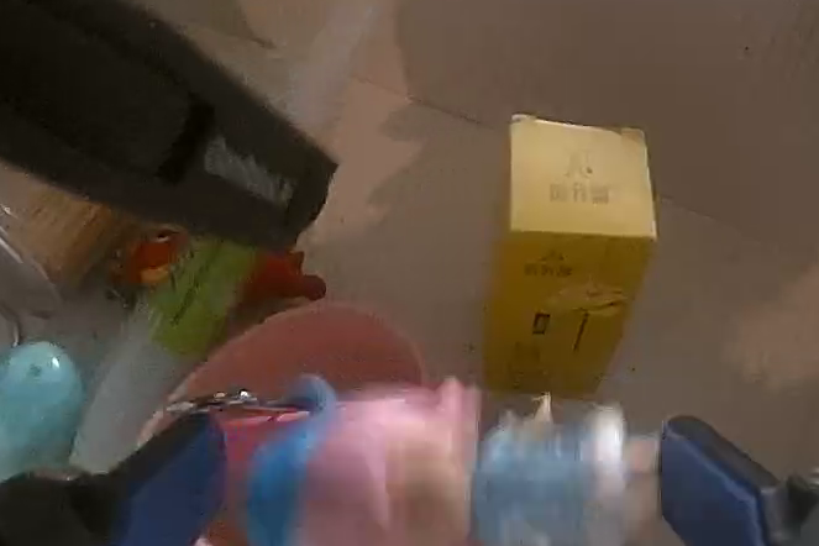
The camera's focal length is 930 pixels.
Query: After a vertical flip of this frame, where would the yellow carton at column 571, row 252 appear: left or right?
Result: Right
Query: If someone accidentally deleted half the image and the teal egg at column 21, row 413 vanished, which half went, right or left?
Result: Left
